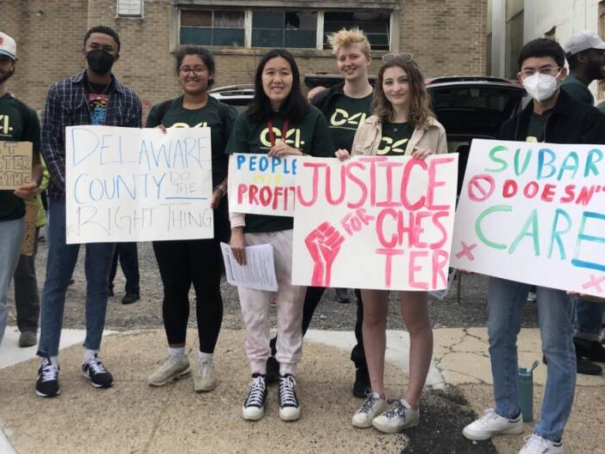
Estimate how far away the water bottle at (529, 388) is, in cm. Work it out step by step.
Edge pixels: (534, 361), (528, 422)
Actual size ~ 33.3 cm
Size in the image = sqrt((534 - 528)**2 + (422 - 361)**2) = 61 px
Focal length ~ 590 px
Depth = focal length * actual size / size in the image = 590 * 33.3 / 61 = 322.1 cm
